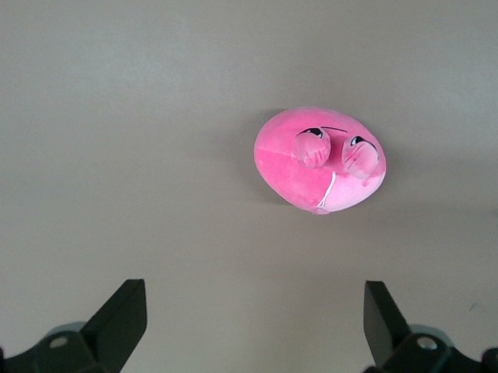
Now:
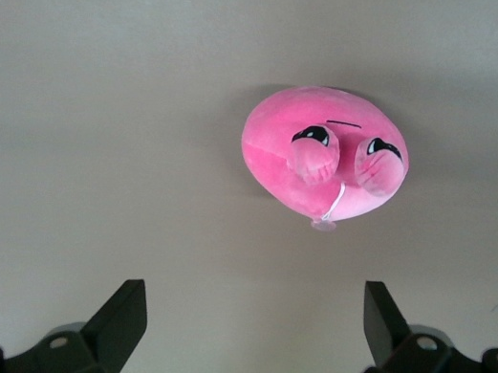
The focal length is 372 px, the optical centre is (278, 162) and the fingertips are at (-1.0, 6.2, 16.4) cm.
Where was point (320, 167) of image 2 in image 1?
[316, 152]
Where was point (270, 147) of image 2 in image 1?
[278, 149]
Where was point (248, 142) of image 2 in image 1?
[260, 148]
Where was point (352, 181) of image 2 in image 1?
[341, 171]
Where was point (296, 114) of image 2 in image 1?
[298, 123]
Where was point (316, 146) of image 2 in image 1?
[313, 137]
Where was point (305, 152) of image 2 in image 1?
[305, 141]
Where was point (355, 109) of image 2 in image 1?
[342, 120]
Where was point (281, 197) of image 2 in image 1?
[285, 192]
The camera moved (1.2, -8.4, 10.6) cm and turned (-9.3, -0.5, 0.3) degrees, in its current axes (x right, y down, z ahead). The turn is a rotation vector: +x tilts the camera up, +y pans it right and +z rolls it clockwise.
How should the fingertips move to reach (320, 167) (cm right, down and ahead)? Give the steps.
Same point in image 1: (316, 152)
Lens distortion: small
Corrected for the turn = (316, 152) rotated by (9.3, 0.5, -0.3) degrees = (320, 91)
Disparity in y = 91 - 167 = -76 px
Pixels from centre = 91 - 162 = -71 px
Depth = (focal length * move down - pixels from centre * move ahead) / disparity = (372 * (-8.4) - (-71) * 10.6) / (-76) = (-3124.8 - (-752.6)) / (-76) = -2372.2 / (-76) = 31.2 cm
Right of the camera = (x - centre x) * depth / focal length = (320 - 278) * 31.2 / 372 = 3.5 cm
Down from the camera = (y - centre y) * depth / focal length = (167 - 162) * 31.2 / 372 = 0.4 cm
From the fingertips = (right, down, depth) - fingertips = (3.5, 0.4, 31.2) - (-1.0, 6.2, 16.4) = (4.5, -5.8, 14.8) cm
Would closing now pinch that exact spot? no
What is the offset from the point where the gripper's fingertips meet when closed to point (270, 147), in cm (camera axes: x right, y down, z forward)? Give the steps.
Same point in image 1: (278, 149)
Lens distortion: small
Corrected for the turn = (278, 149) rotated by (9.3, 0.5, -0.3) degrees = (281, 88)
Disparity in y = 88 - 147 = -59 px
Pixels from centre = 88 - 162 = -74 px
Depth = (focal length * move down - pixels from centre * move ahead) / disparity = (372 * (-8.4) - (-74) * 10.6) / (-59) = (-3124.8 - (-784.4)) / (-59) = -2340.4 / (-59) = 39.7 cm
Right of the camera = (x - centre x) * depth / focal length = (270 - 278) * 39.7 / 372 = -0.9 cm
Down from the camera = (y - centre y) * depth / focal length = (147 - 162) * 39.7 / 372 = -1.6 cm
From the fingertips = (right, down, depth) - fingertips = (-0.9, -1.6, 39.7) - (-1.0, 6.2, 16.4) = (0.1, -7.8, 23.3) cm
Would closing now pinch that exact spot? no
